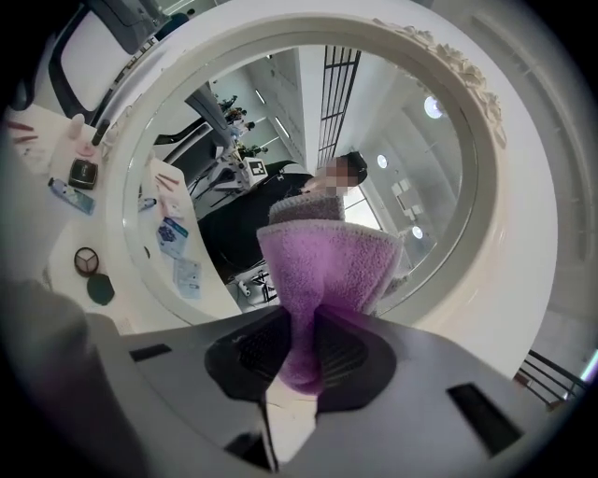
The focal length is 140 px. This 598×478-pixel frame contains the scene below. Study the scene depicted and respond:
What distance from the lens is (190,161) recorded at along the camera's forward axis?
702 millimetres

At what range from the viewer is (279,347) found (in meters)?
0.08

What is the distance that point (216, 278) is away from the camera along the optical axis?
1.818 ft

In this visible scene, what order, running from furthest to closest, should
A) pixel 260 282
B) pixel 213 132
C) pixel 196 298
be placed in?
pixel 260 282 > pixel 213 132 > pixel 196 298

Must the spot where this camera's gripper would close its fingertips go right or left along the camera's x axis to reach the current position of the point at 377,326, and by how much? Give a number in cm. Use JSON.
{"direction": "right", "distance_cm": 4.8}

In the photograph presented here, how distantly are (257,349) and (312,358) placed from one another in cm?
5.9

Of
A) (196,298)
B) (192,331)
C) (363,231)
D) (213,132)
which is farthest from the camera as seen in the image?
(213,132)

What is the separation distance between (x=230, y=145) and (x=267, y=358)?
112.8 cm

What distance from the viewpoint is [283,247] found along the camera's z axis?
0.316ft

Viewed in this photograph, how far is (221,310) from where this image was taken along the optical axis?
1.606ft

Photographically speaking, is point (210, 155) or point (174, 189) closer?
point (174, 189)

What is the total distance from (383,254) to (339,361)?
74mm

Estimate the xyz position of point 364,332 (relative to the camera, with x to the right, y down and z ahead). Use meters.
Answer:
(0.032, 0.048, 0.060)

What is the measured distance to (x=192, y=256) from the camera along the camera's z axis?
476 mm

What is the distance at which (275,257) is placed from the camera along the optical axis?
0.328 ft

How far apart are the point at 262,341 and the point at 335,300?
0.06 metres

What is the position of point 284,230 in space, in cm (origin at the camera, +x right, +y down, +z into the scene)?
(-1.1, -0.5, 9.4)

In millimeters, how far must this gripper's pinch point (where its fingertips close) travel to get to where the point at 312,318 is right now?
20

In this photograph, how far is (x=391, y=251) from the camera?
86mm

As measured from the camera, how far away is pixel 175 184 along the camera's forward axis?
50.7cm

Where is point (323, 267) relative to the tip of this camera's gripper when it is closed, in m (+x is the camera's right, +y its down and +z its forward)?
(0.022, -0.032, -0.010)

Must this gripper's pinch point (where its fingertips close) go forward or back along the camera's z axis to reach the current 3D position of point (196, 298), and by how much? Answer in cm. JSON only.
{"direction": "forward", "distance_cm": 30.2}

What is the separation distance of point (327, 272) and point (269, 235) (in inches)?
1.89

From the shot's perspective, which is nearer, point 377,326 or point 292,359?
point 377,326

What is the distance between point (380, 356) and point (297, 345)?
0.07m

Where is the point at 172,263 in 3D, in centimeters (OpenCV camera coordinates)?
(-43.4, 8.7, 37.5)

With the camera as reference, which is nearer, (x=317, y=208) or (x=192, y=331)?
(x=192, y=331)
